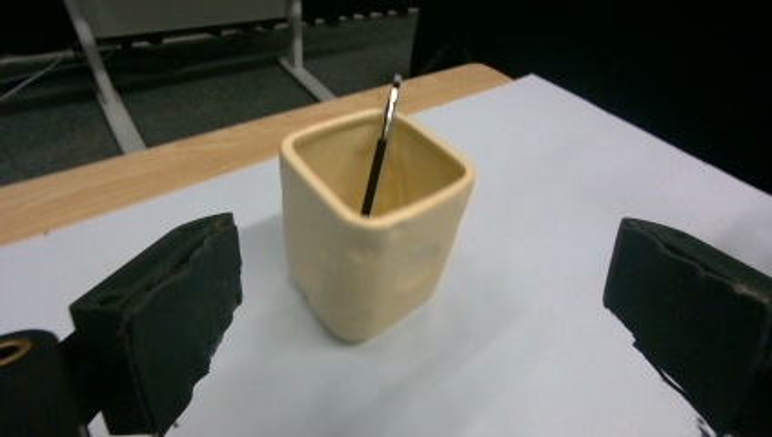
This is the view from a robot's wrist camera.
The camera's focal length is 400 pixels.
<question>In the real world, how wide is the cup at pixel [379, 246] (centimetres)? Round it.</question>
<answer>To fit around the cup at pixel [379, 246], the fingers should spread 12 cm.</answer>
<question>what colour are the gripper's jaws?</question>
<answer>black or very dark</answer>
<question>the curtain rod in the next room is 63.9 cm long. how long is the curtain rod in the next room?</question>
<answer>63.9 cm</answer>
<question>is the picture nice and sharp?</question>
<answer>not really, it looks a bit soft and grainy.</answer>
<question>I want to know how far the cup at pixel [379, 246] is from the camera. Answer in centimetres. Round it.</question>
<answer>The camera sees the cup at pixel [379, 246] at a depth of 18 cm.</answer>
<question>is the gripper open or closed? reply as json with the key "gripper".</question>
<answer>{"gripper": "open"}</answer>
